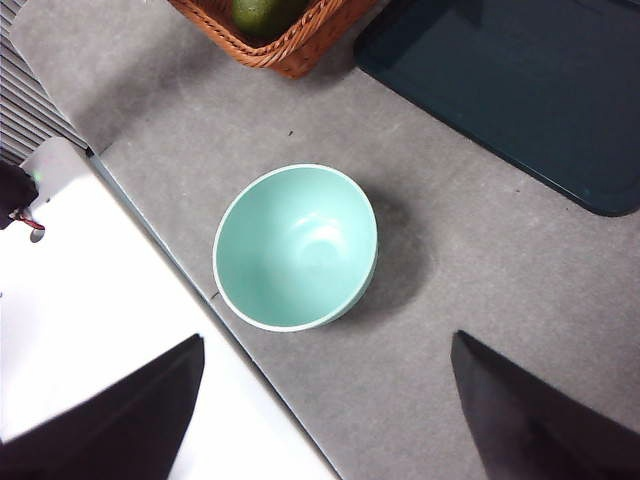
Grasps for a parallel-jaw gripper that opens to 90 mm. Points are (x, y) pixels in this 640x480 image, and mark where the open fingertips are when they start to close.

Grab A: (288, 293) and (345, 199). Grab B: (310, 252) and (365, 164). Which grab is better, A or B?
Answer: B

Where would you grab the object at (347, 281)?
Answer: [[243, 330], [300, 261]]

